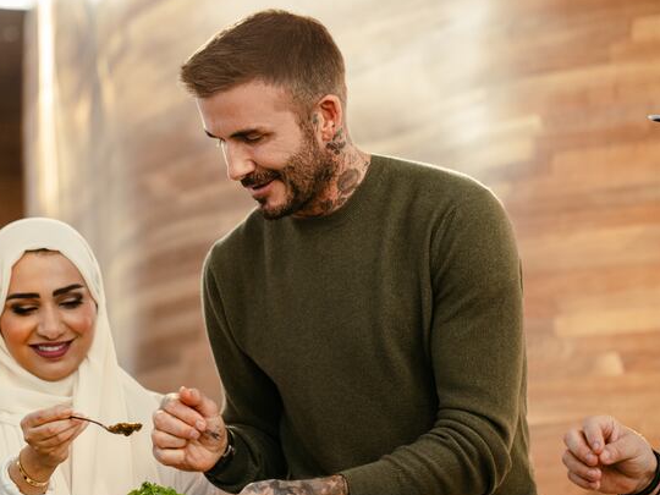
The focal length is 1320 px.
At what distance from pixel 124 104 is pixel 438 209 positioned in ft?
12.1

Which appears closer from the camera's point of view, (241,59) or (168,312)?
(241,59)

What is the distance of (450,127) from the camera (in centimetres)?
468

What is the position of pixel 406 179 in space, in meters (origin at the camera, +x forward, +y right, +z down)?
(2.69, 0.16, -0.14)

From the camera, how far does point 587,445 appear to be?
7.92 feet

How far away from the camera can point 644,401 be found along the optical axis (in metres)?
4.36

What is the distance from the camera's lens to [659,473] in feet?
8.36

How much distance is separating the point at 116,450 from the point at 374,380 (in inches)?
34.4

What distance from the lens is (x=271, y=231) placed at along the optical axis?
9.14ft

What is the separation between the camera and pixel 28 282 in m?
3.29

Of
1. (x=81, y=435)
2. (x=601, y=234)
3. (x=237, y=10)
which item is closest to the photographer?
(x=81, y=435)

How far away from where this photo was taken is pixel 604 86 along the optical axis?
4472 millimetres

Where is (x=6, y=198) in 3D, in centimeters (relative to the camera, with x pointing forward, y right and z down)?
(897, -222, -34)

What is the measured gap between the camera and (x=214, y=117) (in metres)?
2.58

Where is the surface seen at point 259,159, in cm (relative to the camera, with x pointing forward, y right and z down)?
(257, -14, -17)

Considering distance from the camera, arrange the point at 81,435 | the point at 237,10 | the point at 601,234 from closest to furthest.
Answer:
1. the point at 81,435
2. the point at 601,234
3. the point at 237,10

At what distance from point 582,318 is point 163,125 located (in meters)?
2.15

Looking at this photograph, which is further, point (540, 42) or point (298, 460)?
point (540, 42)

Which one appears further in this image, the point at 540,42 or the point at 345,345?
the point at 540,42

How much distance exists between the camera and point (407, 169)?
2.71 metres

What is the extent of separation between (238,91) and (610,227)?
7.16ft

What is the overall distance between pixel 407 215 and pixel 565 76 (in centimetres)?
206

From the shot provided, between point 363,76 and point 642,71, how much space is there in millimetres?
994
